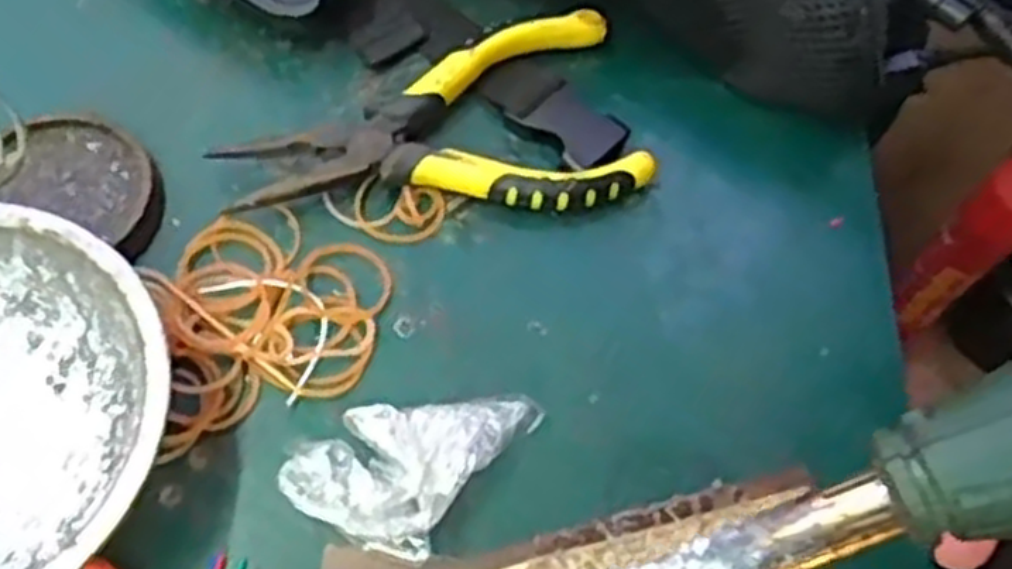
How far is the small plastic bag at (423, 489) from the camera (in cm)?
31.0
